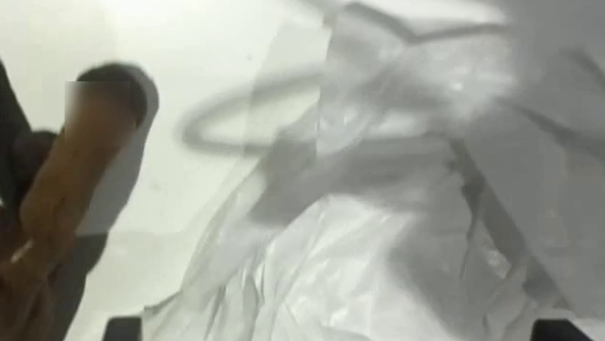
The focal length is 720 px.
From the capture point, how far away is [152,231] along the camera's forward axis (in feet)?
1.120

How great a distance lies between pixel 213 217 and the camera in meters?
0.339

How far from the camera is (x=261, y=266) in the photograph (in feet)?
1.109

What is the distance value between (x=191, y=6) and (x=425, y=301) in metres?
0.174

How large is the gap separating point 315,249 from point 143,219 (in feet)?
0.274

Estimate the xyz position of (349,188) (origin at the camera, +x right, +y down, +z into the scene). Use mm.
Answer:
(20, 8, 327)

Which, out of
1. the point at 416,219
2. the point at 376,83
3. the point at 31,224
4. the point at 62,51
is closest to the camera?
the point at 31,224

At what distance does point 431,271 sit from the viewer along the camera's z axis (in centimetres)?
34.5

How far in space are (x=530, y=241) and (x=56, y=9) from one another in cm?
22.3

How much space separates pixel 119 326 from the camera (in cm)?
14.2

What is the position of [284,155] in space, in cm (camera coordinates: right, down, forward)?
(-0.9, -0.7, 32.9)

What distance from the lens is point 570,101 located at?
0.898ft

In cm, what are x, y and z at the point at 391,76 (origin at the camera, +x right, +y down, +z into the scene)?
(3.4, -3.6, 29.3)

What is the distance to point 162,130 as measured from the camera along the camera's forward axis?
32.4 cm

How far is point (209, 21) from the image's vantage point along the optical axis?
0.309m

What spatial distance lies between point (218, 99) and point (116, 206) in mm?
73

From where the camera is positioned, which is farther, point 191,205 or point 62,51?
point 191,205

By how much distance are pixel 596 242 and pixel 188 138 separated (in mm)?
177

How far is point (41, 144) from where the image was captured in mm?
313

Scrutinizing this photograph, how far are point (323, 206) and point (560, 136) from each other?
101 millimetres

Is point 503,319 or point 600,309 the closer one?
point 600,309

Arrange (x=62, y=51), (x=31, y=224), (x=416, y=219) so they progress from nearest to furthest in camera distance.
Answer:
(x=31, y=224)
(x=62, y=51)
(x=416, y=219)

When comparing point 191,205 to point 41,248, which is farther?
point 191,205
